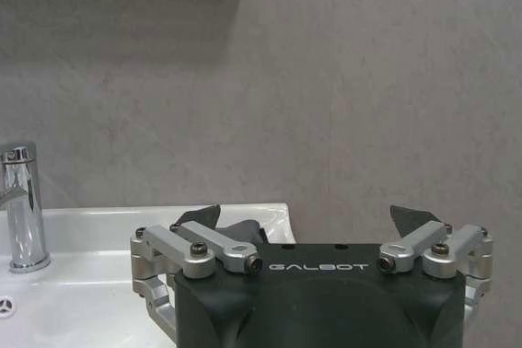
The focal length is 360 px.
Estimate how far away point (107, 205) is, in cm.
61.3
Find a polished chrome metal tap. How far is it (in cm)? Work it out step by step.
Location: (17, 158)
Edge pixels: (13, 143), (29, 272)
Size in pixels = √((29 − 13)² + (272 − 143)²) = 130 px
True size ≈ 19.4 cm
Distance = focal length × true size ÷ size in pixels = 360 × 19.4 ÷ 130 = 53.7 cm
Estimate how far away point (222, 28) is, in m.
0.613
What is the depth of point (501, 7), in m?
0.675
